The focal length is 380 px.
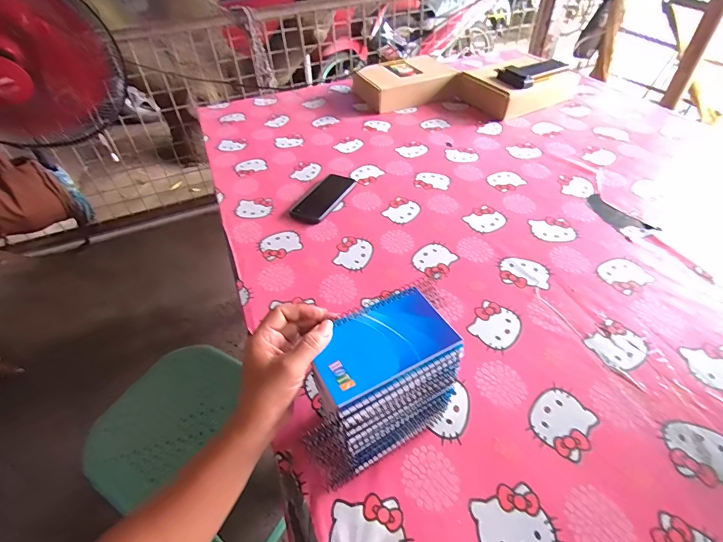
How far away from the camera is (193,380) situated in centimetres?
85.4

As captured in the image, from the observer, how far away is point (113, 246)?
147.1 cm

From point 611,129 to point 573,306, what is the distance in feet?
2.219

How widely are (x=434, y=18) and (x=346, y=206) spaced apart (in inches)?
41.65

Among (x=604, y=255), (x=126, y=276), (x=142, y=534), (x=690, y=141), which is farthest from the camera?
(x=126, y=276)

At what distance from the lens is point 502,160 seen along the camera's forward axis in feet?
3.018

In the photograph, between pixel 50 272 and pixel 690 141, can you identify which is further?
pixel 50 272

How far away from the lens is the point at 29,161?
114.0cm

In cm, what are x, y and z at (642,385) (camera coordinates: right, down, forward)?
(37.1, 15.1, 50.6)

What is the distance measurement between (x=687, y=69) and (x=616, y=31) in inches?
25.04

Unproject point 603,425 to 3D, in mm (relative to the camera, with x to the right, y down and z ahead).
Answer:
(299, 191, 474)

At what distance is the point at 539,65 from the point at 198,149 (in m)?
1.164

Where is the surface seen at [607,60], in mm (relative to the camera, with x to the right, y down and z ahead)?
(1088, -933, 1696)

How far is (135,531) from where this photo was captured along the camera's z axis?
0.993 feet

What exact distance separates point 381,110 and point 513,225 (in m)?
0.600

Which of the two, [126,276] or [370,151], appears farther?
[126,276]

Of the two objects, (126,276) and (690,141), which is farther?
(126,276)

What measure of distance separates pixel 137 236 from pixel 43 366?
733 mm

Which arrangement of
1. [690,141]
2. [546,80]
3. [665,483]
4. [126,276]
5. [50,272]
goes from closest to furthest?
[665,483] < [690,141] < [546,80] < [50,272] < [126,276]

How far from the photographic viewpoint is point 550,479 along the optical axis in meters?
0.433

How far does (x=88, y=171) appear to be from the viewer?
1295 mm

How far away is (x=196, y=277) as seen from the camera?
5.579ft

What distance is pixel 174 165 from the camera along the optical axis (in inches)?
54.31
